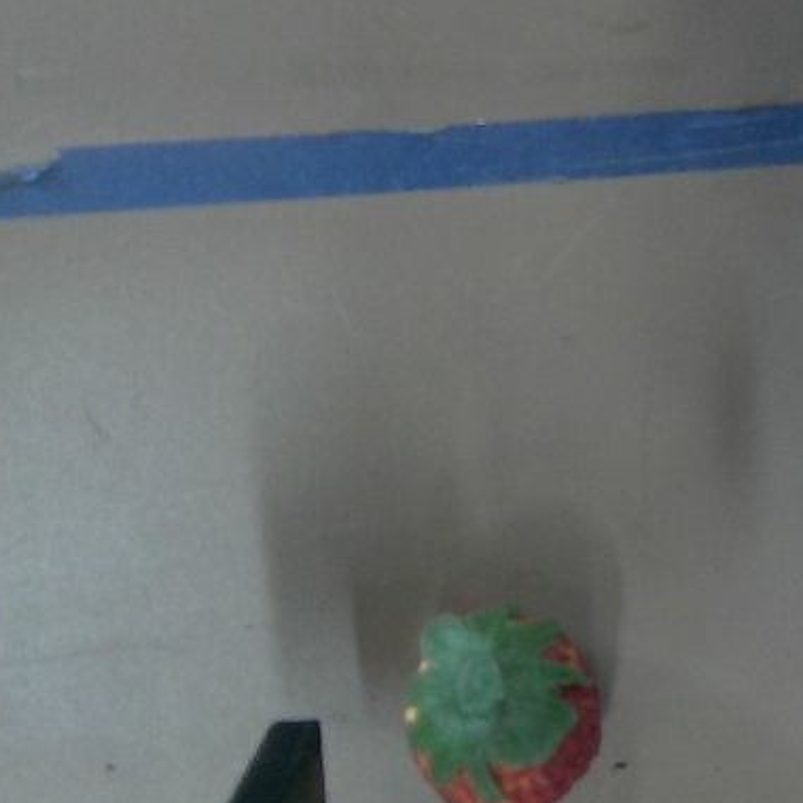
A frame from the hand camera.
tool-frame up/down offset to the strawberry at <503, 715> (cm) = up by 1.2
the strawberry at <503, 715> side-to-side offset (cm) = left by 1.5
